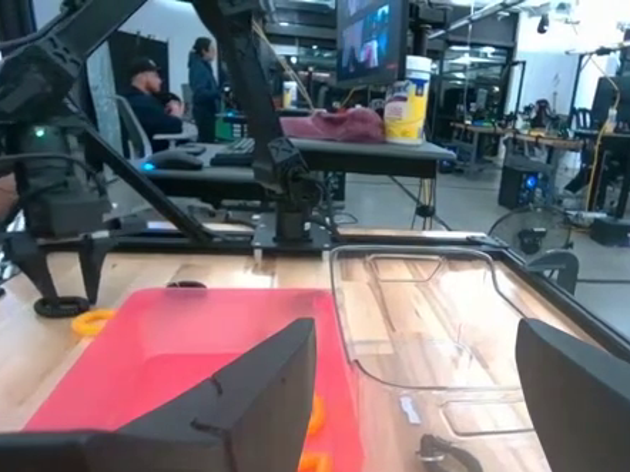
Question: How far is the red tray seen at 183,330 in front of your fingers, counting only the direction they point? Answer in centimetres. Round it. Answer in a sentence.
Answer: Depth-wise, along the approach, the red tray lies in front of the fingers by 30 cm.

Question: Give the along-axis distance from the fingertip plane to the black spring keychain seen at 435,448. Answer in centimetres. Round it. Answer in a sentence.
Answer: Along the tool axis, the black spring keychain seen at 435,448 sits beyond the tool tip by 19 cm.

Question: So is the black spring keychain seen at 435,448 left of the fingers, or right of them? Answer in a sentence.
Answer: For alignment with the black spring keychain seen at 435,448, the direction of travel is right.

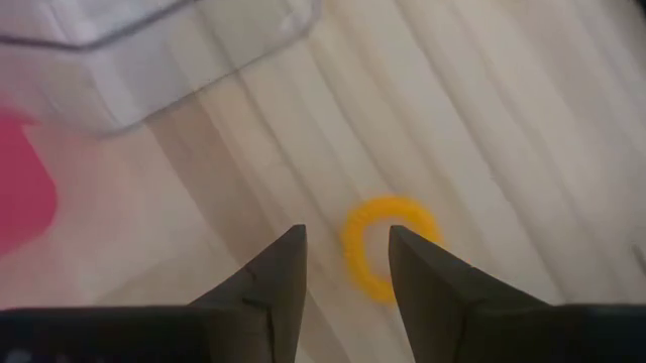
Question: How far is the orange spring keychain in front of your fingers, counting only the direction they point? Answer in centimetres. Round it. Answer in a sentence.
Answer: Depth-wise, along the approach, the orange spring keychain lies in front of the fingers by 7 cm.

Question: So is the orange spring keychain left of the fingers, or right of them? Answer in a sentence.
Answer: For alignment with the orange spring keychain, the direction of travel is right.

